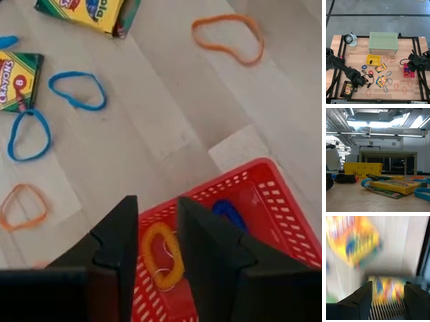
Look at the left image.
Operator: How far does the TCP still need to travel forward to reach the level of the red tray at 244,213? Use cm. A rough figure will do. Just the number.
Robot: 13
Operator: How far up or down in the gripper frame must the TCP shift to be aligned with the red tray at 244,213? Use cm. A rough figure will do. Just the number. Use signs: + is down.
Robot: 8
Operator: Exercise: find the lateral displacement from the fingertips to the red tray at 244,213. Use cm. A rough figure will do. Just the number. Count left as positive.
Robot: -9
